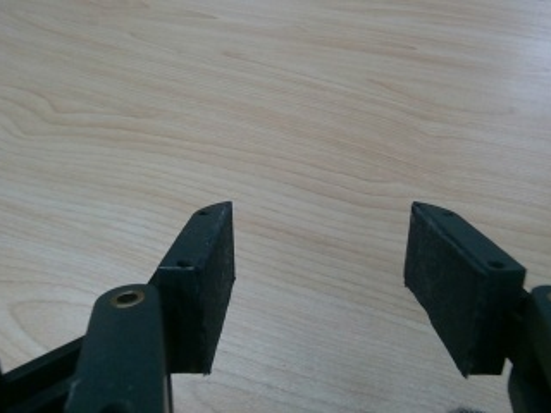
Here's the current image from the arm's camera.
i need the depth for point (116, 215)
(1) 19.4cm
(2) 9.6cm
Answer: (1)
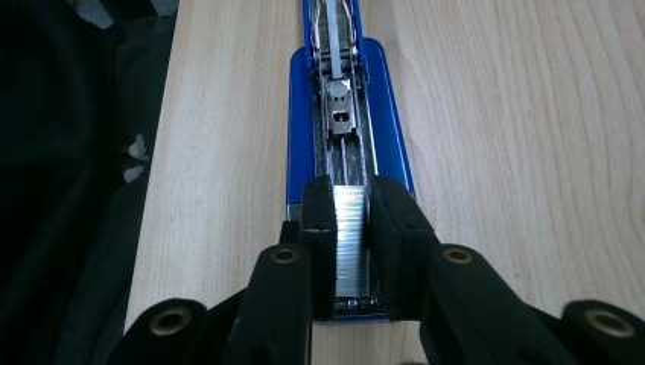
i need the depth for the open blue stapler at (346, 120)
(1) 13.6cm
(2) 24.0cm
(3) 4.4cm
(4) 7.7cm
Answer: (1)
